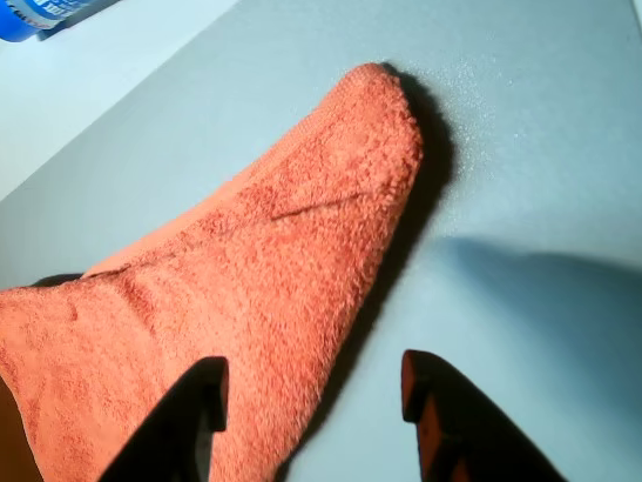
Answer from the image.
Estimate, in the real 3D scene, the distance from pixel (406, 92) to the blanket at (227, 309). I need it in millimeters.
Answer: 86
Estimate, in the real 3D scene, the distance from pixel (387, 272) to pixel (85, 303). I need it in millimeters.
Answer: 121
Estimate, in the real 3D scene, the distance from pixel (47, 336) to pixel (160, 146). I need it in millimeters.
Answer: 93
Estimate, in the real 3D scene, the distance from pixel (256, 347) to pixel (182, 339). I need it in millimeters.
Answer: 35
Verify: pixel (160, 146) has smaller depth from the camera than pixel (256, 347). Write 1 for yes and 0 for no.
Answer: 0
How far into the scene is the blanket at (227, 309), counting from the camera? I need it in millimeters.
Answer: 238
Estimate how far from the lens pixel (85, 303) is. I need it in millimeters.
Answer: 286
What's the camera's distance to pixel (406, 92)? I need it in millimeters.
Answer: 227
